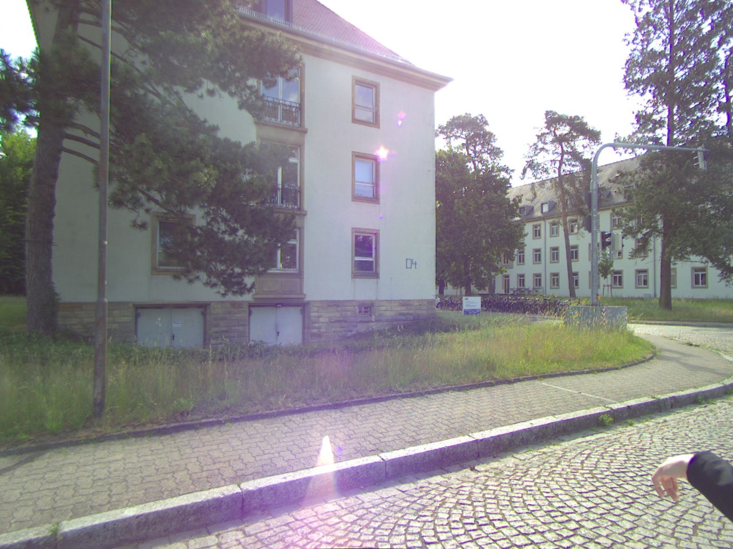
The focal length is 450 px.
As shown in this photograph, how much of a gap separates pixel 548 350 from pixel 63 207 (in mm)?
15656

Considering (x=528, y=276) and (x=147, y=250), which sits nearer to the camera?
(x=147, y=250)

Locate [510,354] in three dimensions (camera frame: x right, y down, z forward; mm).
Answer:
(2611, 1401, 8191)

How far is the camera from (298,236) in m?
19.6

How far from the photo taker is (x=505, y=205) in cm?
3784

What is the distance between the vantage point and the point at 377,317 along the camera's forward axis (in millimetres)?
21547

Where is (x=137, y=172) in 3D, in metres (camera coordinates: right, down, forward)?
(-3.75, -1.60, 7.37)

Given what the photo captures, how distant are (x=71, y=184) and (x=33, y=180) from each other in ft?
14.0

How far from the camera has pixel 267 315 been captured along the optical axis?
19.2 meters

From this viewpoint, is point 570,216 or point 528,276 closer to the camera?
point 570,216

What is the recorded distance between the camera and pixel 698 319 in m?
21.9

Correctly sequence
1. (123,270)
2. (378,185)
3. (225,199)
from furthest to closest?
(378,185) > (123,270) > (225,199)

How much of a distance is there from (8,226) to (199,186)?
4512cm

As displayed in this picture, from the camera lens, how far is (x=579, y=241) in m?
60.0

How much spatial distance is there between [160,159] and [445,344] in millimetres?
6862

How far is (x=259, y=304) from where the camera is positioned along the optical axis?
19.0 metres

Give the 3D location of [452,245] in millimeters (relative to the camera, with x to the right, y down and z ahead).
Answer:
(6504, -2093, 34168)

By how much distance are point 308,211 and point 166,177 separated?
11.9m

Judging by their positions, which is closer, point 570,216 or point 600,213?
point 570,216

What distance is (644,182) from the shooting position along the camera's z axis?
2675 centimetres

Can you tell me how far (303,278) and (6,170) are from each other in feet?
120

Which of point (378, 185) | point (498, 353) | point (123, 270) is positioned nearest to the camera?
point (498, 353)

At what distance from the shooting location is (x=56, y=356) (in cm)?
769
